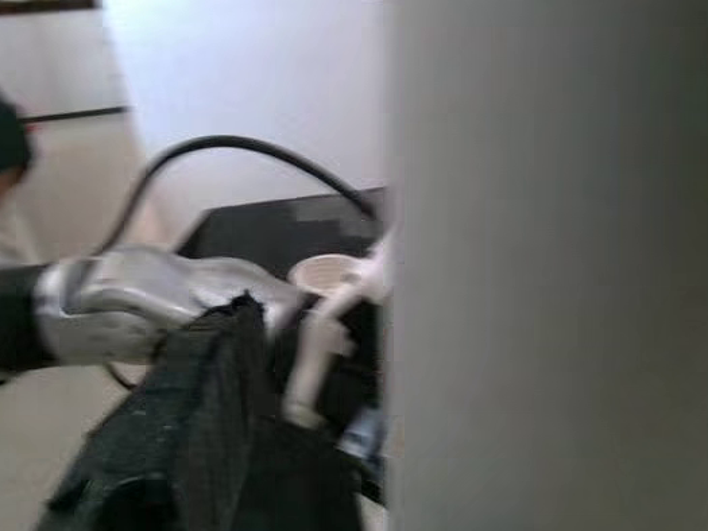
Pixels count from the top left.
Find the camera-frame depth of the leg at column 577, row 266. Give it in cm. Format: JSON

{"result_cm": 5.4}

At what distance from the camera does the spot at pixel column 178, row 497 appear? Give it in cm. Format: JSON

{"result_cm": 6.3}

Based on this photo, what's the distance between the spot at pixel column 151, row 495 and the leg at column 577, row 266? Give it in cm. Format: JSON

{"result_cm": 5.2}

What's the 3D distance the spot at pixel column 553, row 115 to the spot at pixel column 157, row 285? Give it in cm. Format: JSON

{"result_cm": 23.7}

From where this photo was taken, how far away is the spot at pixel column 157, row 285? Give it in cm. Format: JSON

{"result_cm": 25.7}

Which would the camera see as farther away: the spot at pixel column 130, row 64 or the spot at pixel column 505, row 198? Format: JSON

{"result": "spot at pixel column 130, row 64"}

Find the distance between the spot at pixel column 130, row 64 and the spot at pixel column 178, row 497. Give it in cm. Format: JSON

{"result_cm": 95.6}

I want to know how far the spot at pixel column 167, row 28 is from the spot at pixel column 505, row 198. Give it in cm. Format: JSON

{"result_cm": 93.3}

